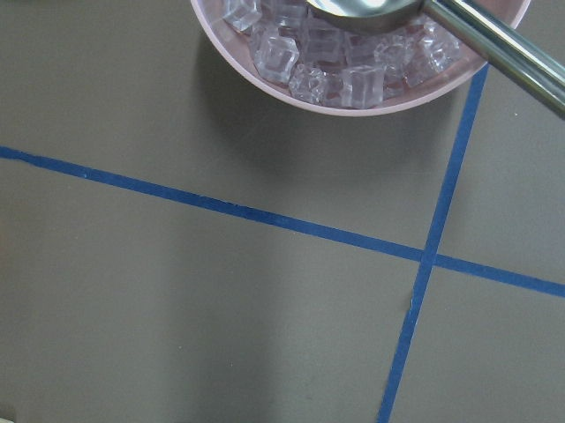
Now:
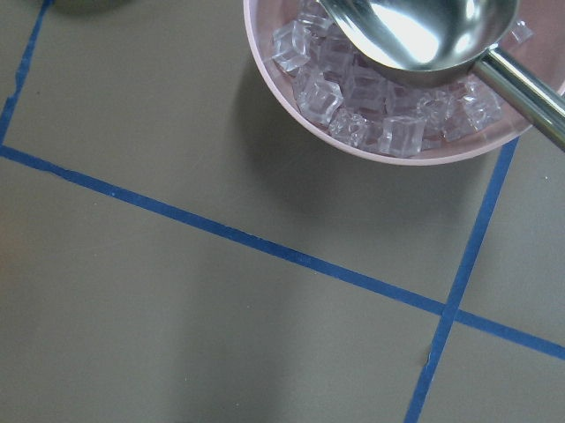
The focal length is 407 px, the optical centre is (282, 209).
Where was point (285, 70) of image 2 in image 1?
[239, 29]
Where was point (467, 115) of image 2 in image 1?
[427, 58]
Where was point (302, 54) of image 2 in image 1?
[253, 10]
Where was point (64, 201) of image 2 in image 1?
[38, 187]
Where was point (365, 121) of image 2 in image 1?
[325, 74]
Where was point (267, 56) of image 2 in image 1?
[217, 17]
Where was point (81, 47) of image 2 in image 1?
[31, 27]
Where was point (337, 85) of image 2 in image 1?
[293, 40]
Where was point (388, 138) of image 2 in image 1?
[350, 90]
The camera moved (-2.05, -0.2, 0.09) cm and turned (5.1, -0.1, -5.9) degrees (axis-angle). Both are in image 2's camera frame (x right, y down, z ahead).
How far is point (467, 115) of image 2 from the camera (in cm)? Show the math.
In image 1: (427, 58)
Lens distortion: small
Without the rotation = (427, 58) rotated by (-5.1, 0.1, 5.9) degrees = (436, 113)
Parallax in x = 436 - 467 = -31 px
Pixels from centre = 436 - 282 = 154 px
Depth = (focal length * move right - pixels from centre * move ahead) / parallax = (407 * (-2.05) - 154 * 0.09) / (-31) = (-834.35 - 13.86) / (-31) = -848.21 / (-31) = 27.4 cm
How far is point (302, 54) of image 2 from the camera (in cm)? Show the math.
In image 1: (253, 10)
Lens distortion: small
Without the rotation = (253, 10) rotated by (-5.1, 0.1, 5.9) degrees = (273, 51)
Parallax in x = 273 - 302 = -29 px
Pixels from centre = 273 - 282 = -9 px
Depth = (focal length * move right - pixels from centre * move ahead) / parallax = (407 * (-2.05) - (-9) * 0.09) / (-29) = (-834.35 - (-0.81)) / (-29) = -833.54 / (-29) = 28.7 cm
